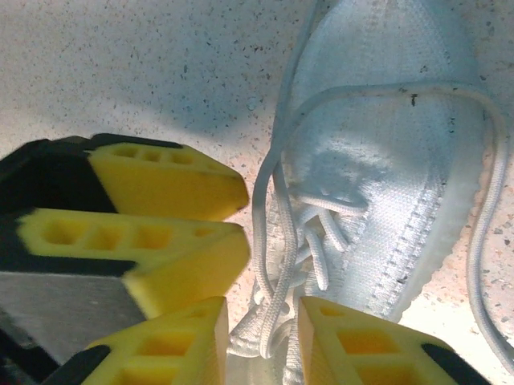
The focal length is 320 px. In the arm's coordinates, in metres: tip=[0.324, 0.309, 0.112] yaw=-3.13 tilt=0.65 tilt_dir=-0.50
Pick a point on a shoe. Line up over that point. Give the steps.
Shoe: at (385, 160)
Spot straight below the gripper: (328, 259)
Gap right in the picture ≈ 0.017 m
Gap up in the picture ≈ 0.042 m
Picture right, in the arm's axes = (cos(yaw), sin(yaw)) = (cos(-3.13), sin(-3.13)) = (-1.000, -0.012)
Picture up, in the arm's axes = (-sin(yaw), cos(yaw)) = (0.012, -1.000)
Move = gap right * picture right + gap up * picture up = 0.017 * (-1.000, -0.012) + 0.042 * (0.012, -1.000) = (-0.016, -0.042) m
New position = tip + move = (0.324, 0.309) + (-0.016, -0.042) = (0.308, 0.267) m
Distance to move = sqrt((-0.016)^2 + (-0.042)^2) = 0.045 m
Lined up already (within 0.02 m)? 0.045 >= 0.02, so no
